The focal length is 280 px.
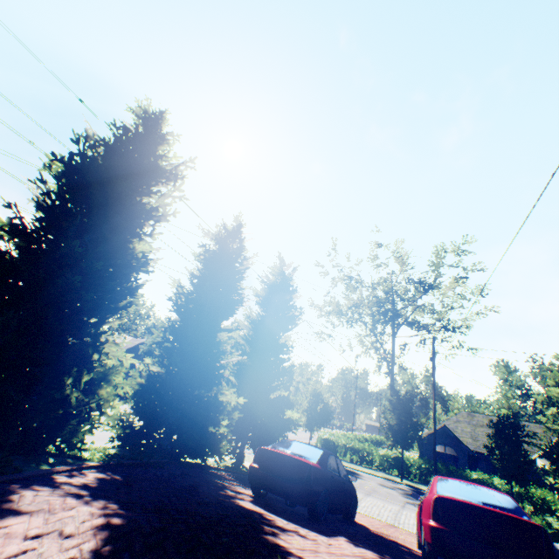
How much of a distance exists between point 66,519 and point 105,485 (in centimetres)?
191

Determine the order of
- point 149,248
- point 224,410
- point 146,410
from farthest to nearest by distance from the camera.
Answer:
1. point 224,410
2. point 146,410
3. point 149,248

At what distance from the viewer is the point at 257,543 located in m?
4.08

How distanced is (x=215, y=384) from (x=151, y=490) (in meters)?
37.1

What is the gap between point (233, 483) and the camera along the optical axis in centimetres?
871

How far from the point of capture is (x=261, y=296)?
16953 millimetres

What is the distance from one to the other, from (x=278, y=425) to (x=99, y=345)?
10.6 meters

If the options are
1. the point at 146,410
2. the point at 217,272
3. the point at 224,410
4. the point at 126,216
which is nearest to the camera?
the point at 126,216

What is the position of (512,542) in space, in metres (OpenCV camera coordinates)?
(3.73, 4.22, 4.48)

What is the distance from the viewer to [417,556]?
585 cm

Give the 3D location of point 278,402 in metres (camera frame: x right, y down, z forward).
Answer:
(-0.07, 6.43, 14.64)

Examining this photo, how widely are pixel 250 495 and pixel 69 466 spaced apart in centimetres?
429

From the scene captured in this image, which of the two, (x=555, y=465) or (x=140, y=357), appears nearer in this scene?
(x=555, y=465)

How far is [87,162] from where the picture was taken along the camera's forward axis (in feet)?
23.1

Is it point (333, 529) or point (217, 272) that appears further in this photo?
point (217, 272)

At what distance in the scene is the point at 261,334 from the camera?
54.4ft

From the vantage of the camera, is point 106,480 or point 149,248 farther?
point 149,248

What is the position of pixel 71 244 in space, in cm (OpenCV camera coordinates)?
(-473, -80, 635)

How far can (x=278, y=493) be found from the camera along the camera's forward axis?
6594mm

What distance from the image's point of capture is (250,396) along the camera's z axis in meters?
15.5

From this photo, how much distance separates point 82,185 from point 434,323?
2921 cm

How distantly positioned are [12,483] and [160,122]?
10526mm

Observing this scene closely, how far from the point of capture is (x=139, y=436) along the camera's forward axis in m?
9.33
